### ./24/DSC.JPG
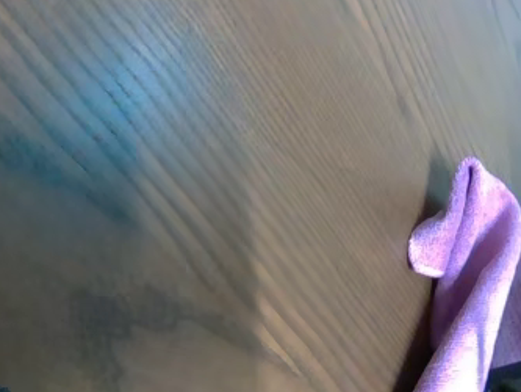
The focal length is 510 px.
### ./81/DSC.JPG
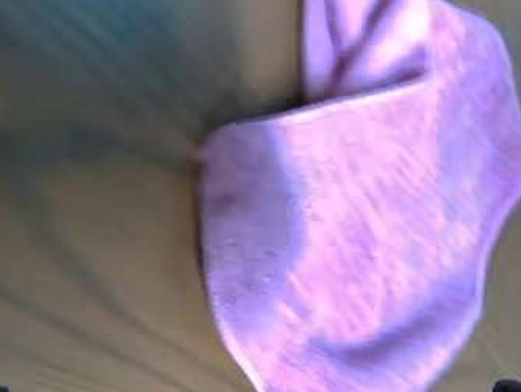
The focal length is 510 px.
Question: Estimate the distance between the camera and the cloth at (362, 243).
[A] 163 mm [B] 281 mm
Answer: B

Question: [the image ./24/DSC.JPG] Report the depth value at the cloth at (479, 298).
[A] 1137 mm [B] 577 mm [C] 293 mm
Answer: C

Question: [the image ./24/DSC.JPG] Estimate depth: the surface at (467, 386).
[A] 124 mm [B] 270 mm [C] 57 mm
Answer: B

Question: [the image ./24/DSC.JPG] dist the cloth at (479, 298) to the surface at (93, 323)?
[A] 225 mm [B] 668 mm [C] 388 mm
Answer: A

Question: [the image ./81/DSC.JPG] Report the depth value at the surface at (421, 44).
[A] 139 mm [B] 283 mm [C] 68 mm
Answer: B

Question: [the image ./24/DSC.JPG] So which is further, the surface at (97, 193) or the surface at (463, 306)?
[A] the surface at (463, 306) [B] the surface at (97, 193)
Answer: A

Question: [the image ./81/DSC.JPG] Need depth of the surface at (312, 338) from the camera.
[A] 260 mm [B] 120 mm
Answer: A

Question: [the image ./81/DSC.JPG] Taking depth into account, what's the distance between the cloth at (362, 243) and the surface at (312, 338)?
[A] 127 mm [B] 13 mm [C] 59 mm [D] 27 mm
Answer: C

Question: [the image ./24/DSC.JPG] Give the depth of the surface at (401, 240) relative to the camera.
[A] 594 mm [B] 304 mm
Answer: B

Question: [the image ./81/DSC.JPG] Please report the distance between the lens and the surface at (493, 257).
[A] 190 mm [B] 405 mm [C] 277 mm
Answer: B

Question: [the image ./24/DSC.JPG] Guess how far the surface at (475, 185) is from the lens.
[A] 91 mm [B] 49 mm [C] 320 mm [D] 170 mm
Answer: C

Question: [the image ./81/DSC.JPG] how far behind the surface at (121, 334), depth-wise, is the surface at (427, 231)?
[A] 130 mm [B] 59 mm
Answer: A

